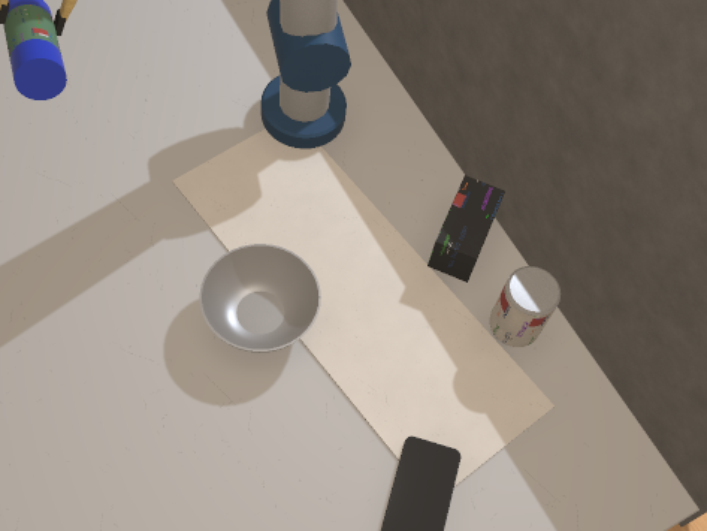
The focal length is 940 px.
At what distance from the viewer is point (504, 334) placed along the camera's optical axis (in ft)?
4.272

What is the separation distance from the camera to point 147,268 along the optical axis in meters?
1.333

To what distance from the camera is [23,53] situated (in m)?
1.117

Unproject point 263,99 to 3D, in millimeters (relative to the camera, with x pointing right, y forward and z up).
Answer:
(-137, 1447, 253)

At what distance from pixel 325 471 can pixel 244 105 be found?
599mm

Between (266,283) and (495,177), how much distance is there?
82.9cm

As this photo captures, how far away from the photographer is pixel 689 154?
143.1 centimetres

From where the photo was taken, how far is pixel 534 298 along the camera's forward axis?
123.9 centimetres

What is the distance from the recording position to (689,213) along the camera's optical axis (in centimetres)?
148.4

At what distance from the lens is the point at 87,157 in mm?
1412

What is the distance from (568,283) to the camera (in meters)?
1.907

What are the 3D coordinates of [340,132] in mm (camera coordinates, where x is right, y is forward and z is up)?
(-21, 1468, 206)

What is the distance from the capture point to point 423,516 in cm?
118.6

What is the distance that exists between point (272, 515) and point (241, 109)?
2.086ft

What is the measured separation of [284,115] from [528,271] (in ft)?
1.469

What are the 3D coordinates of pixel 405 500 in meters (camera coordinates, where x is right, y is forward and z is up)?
(0.067, 1.194, -0.298)
